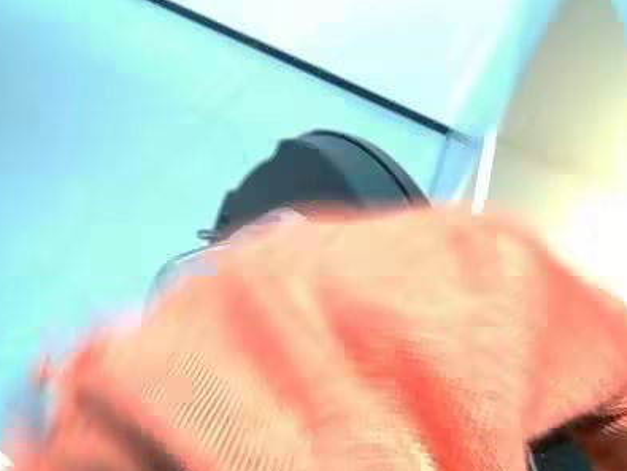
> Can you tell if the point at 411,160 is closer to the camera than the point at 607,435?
No
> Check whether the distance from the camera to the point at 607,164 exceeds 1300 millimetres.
No
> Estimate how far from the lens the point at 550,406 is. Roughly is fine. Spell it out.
Seventy-six millimetres
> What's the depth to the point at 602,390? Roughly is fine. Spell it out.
Seventy-seven millimetres
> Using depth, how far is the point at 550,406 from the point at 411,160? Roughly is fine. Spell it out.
One thousand five hundred fifty-six millimetres
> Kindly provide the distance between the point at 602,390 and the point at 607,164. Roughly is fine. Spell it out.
Eight hundred thirty-eight millimetres
